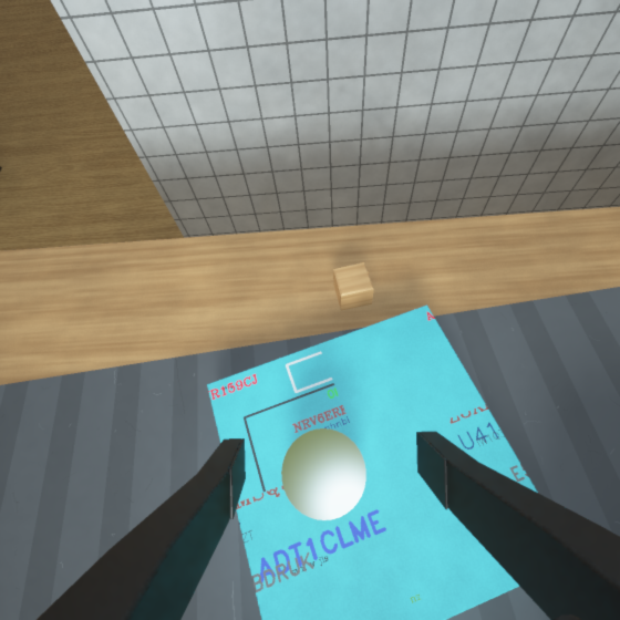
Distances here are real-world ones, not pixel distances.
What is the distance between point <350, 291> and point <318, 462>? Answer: About 10.6 cm.
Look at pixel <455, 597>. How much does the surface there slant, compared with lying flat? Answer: About 0 deg.
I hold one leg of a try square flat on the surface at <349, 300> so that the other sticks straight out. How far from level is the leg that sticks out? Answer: About 0 deg.
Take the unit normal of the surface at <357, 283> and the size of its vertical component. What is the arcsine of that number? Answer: About 89 deg.
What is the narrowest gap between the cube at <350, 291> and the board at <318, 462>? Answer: About 2.2 cm.
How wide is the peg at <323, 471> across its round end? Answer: About 3.5 cm.
